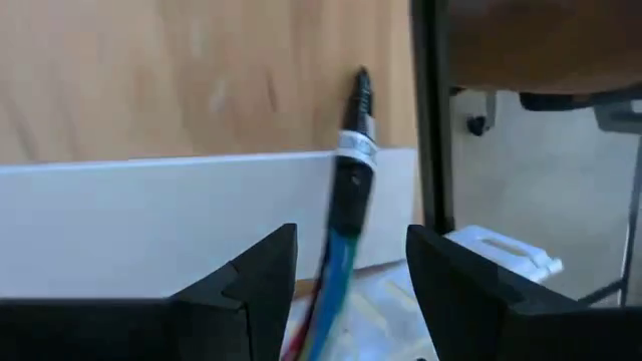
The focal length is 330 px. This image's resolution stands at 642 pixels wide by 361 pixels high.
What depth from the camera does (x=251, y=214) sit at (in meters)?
0.136

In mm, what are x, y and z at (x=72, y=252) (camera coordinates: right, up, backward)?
(-87, -24, -111)

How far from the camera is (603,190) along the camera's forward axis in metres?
1.394

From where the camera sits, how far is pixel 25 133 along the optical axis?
0.104 meters

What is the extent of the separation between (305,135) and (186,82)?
5.2 cm

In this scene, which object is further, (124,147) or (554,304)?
(124,147)

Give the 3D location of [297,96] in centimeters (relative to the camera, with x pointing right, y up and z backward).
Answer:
(-1.1, 3.8, -14.1)

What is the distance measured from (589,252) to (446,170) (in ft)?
5.557

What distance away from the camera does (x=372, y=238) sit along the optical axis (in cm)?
16.6

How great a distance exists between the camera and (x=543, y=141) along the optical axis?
118.2 cm

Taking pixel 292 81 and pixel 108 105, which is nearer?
pixel 108 105

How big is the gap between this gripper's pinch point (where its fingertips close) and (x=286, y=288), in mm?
32

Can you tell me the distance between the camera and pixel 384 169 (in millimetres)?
164

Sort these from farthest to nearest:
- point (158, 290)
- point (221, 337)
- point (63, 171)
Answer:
1. point (158, 290)
2. point (63, 171)
3. point (221, 337)

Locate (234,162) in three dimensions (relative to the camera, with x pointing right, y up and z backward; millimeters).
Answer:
(-36, 8, -129)

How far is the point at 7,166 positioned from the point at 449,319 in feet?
0.447

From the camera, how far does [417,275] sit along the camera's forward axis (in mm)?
94

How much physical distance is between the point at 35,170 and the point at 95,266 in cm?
3.7

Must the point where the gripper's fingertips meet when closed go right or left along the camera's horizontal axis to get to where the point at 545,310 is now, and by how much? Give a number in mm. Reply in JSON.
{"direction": "right", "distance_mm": 28}

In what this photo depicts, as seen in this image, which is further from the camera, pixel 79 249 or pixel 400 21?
pixel 400 21

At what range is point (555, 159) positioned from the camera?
122.8 cm

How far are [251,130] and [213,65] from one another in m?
0.029

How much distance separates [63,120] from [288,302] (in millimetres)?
96

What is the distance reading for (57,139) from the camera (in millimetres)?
108

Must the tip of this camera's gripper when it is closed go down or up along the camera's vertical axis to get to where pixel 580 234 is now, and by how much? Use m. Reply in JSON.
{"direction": "down", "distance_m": 0.195}

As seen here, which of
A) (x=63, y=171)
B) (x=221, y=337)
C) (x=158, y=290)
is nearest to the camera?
(x=221, y=337)

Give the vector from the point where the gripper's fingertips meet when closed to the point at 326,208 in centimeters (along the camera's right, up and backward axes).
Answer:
(-0.9, 0.8, -4.2)
